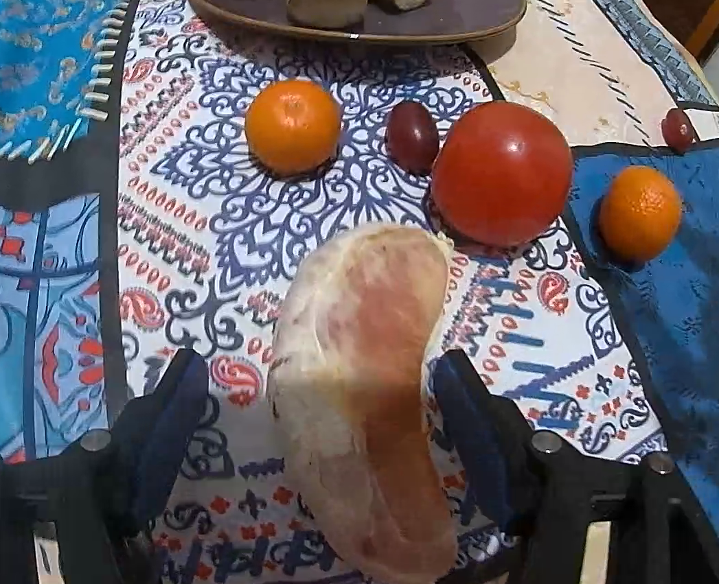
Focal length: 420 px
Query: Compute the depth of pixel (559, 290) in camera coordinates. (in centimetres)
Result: 13.7
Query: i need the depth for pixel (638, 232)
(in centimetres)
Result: 12.7
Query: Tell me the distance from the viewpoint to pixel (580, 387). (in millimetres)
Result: 122
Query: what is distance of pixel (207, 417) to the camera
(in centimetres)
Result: 11.0
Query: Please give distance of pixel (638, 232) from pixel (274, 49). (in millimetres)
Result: 171
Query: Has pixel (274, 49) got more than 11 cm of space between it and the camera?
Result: Yes.
